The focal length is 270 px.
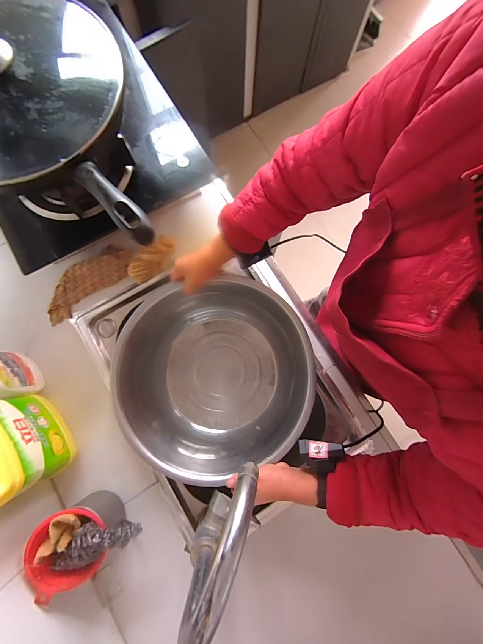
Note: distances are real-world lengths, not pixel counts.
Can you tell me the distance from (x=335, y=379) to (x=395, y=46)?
2.365m

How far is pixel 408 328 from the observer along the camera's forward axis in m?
0.214

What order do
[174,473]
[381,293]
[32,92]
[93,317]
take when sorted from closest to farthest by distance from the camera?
[381,293]
[32,92]
[174,473]
[93,317]

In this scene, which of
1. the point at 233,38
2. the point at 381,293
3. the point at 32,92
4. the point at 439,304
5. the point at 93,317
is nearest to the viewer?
the point at 439,304

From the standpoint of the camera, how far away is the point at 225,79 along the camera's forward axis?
128.0 centimetres

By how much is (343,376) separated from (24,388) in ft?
1.993

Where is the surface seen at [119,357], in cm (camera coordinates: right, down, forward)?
(-22.8, 6.7, 50.7)

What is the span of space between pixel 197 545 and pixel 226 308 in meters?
0.412

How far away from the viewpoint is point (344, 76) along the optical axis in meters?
1.576

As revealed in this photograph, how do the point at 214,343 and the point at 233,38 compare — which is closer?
the point at 214,343

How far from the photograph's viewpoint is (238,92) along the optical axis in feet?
4.491

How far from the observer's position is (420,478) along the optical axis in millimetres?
326

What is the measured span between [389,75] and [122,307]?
1.802ft

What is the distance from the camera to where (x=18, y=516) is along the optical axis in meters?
0.426

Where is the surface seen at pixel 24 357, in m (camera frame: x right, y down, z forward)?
(-0.426, 0.070, 0.530)

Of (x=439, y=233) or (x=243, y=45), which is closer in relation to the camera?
(x=439, y=233)

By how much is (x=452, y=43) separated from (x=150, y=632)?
82.7cm

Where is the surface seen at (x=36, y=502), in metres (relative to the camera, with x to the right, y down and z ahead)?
(-0.350, 0.308, 0.460)

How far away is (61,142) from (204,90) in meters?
1.224

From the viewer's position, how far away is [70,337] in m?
0.690

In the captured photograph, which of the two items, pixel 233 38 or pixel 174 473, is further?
pixel 233 38

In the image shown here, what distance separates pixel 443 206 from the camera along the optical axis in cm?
18.6

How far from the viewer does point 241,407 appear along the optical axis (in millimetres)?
577
